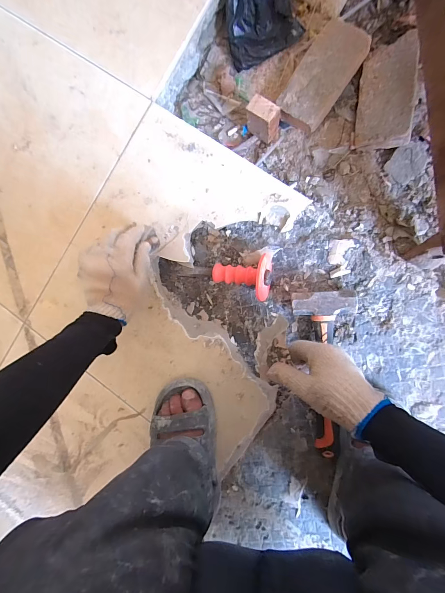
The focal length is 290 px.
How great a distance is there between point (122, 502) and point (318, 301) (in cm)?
36.8

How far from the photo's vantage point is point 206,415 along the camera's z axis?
514 millimetres

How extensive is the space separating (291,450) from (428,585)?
34.8 centimetres

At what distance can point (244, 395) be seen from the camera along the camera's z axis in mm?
533

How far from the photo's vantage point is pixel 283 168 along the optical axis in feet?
1.939

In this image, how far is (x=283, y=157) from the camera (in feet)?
1.930

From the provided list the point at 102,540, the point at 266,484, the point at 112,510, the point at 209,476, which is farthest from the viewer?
the point at 266,484

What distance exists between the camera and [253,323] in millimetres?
534

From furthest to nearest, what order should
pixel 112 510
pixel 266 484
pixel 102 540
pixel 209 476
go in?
pixel 266 484
pixel 209 476
pixel 112 510
pixel 102 540

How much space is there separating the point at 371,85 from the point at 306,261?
344mm

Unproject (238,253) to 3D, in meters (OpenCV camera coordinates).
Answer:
(0.029, -0.078, 0.533)

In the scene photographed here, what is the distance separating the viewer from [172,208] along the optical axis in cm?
53.8

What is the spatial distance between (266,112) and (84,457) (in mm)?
736

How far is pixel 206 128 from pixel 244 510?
75.1cm

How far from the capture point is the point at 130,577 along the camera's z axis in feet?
0.635

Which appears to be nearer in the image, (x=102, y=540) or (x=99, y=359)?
(x=102, y=540)

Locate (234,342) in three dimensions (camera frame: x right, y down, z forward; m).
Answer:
(0.023, 0.084, 0.539)

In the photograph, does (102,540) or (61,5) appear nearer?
(102,540)

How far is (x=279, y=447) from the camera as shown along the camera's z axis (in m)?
0.538

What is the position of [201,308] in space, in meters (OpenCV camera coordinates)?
(-0.039, 0.023, 0.546)

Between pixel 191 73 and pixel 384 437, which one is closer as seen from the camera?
pixel 384 437

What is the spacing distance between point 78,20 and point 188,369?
69.4 centimetres

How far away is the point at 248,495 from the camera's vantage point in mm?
550
